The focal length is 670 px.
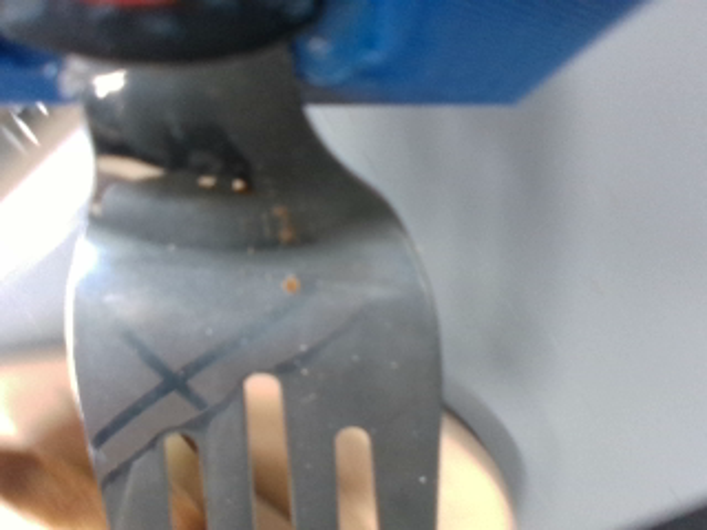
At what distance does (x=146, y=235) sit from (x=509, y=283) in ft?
0.350

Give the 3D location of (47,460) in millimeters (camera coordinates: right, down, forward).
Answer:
(-77, 48, 166)

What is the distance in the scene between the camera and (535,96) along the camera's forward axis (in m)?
0.142

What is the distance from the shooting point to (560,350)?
17.7cm

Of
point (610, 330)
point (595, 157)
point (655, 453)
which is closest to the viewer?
point (595, 157)

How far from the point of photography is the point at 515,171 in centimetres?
15.1

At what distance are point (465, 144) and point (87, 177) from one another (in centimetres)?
8.9

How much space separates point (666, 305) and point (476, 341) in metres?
0.047

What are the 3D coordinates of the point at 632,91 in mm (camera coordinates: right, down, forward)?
(55, -35, 140)

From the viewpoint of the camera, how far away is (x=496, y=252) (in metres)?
0.163

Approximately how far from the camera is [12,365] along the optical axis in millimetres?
176

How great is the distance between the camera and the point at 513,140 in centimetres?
14.8

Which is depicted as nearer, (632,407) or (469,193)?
(469,193)

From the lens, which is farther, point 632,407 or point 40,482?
point 632,407

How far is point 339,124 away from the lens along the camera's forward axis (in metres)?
0.149

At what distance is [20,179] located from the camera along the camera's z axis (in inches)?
6.44

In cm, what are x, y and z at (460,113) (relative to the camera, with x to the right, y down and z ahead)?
(2.1, -3.2, 14.5)

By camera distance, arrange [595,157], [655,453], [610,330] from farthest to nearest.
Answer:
1. [655,453]
2. [610,330]
3. [595,157]

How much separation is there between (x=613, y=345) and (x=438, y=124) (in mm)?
75

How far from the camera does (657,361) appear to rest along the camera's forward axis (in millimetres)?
176

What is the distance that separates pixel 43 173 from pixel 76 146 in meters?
0.012

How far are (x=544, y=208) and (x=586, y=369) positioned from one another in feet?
0.165

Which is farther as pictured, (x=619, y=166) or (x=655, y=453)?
(x=655, y=453)
